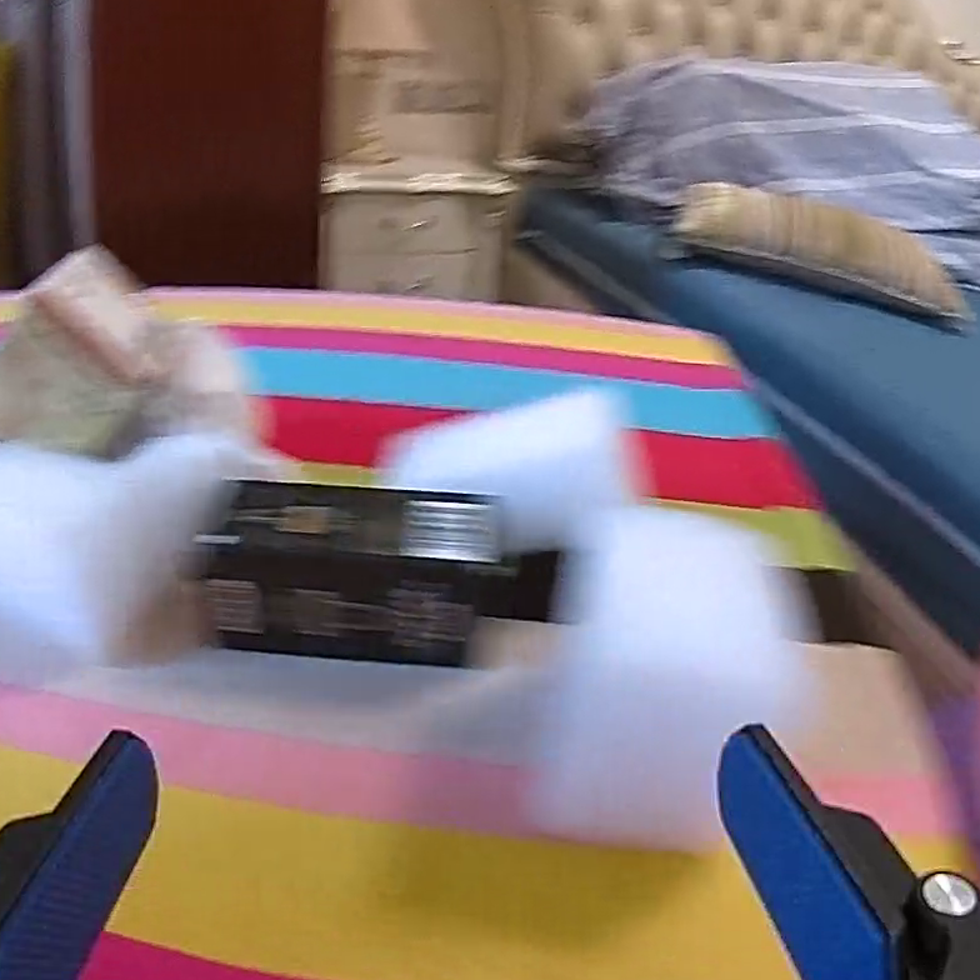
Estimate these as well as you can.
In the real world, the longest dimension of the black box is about 3.4 in.
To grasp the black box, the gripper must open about 2.0 in.
